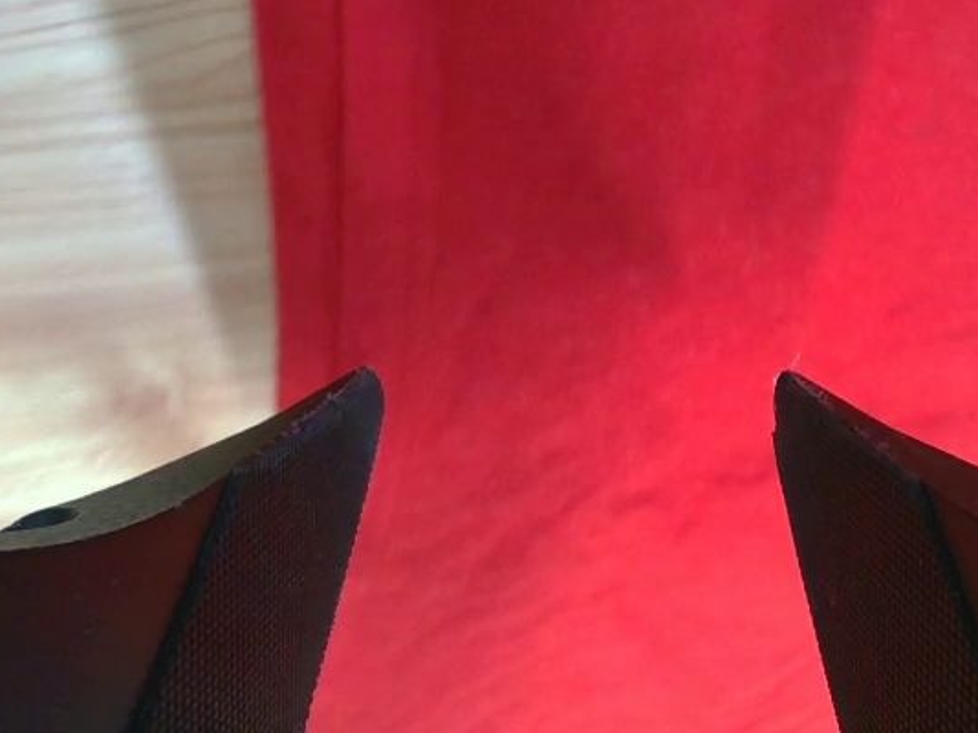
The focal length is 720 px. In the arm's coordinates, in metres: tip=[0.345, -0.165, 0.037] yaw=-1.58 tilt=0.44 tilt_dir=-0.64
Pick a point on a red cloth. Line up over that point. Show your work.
Red cloth: pixel (643, 136)
Where the gripper would land: (545, 332)
Offset right in the image ~ 0.022 m
Offset up in the image ~ 0.047 m
Image right, in the arm's axes = (cos(yaw), sin(yaw)) = (cos(-1.58), sin(-1.58)) = (-0.009, -1.000)
Image up, in the arm's axes = (-sin(yaw), cos(yaw)) = (1.000, -0.009)
Move = offset right * image right + offset up * image up = 0.022 * (-0.009, -1.000) + 0.047 * (1.000, -0.009) = (0.047, -0.022) m
New position = tip + move = (0.345, -0.165) + (0.047, -0.022) = (0.392, -0.187) m
Length of the move = sqrt(0.047**2 + (-0.022)**2) = 0.052 m
Lined up to begin with (within 0.02 m)? 0.052 >= 0.02, so no
